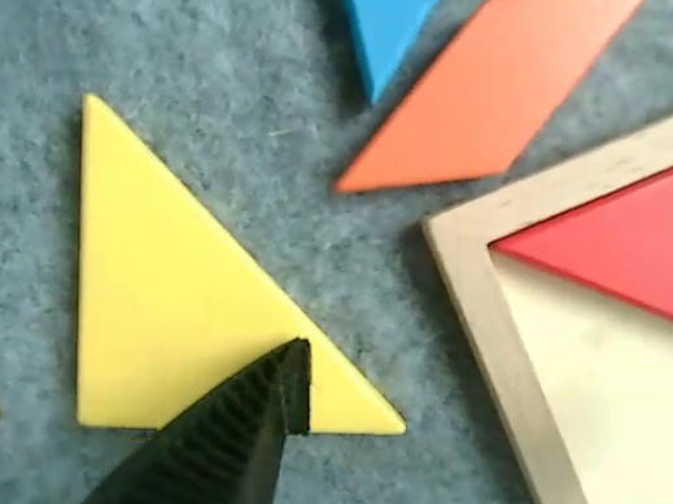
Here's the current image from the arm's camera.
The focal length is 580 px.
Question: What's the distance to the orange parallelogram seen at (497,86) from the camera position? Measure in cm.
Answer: about 11.0 centimetres

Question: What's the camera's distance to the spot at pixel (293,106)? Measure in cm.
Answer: about 11.8 centimetres

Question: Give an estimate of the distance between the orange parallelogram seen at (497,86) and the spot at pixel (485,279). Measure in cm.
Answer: about 3.7 centimetres

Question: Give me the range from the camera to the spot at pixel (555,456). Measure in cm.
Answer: about 12.1 centimetres

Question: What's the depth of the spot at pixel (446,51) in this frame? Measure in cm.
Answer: about 10.9 centimetres

